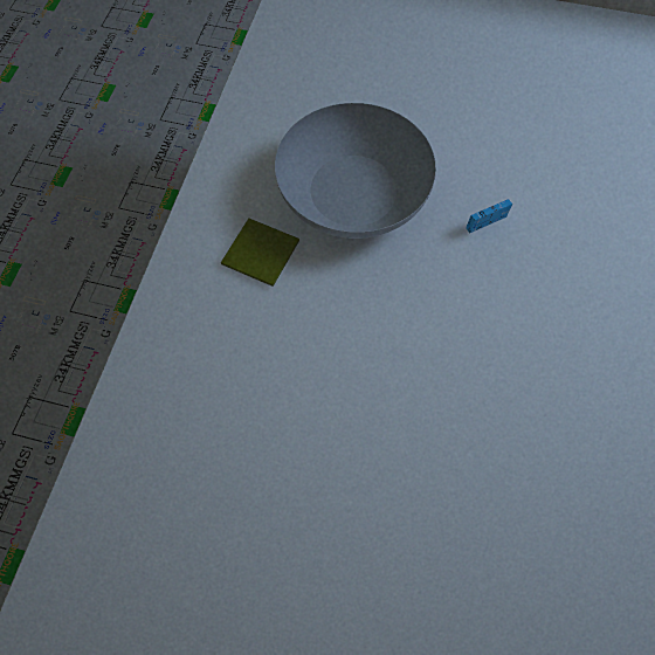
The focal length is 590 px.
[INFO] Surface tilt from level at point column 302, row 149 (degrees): 45
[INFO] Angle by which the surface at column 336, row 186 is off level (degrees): 0
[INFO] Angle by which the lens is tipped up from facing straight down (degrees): 24
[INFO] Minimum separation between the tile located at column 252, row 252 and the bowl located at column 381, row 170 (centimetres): 3
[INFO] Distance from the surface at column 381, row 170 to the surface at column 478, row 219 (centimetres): 19
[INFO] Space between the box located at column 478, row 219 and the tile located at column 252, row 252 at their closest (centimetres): 27
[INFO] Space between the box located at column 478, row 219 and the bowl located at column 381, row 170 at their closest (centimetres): 7
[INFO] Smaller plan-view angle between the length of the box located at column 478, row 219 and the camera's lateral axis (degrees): 26
